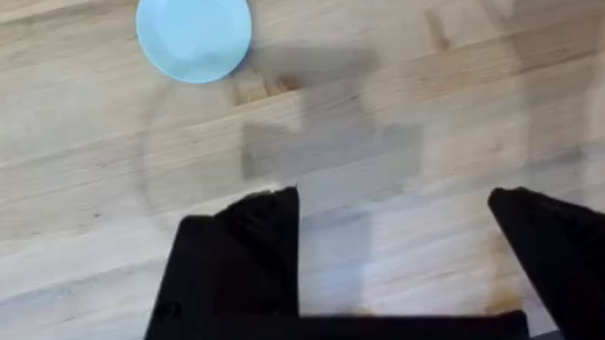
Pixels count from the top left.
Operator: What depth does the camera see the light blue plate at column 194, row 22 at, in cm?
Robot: About 42.9 cm
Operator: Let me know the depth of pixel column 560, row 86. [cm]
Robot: About 47.2 cm
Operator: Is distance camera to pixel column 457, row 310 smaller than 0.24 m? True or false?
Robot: False
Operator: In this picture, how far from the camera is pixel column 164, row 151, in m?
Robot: About 0.452 m
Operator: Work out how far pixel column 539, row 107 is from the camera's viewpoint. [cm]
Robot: About 47.4 cm
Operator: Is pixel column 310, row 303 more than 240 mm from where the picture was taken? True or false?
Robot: True
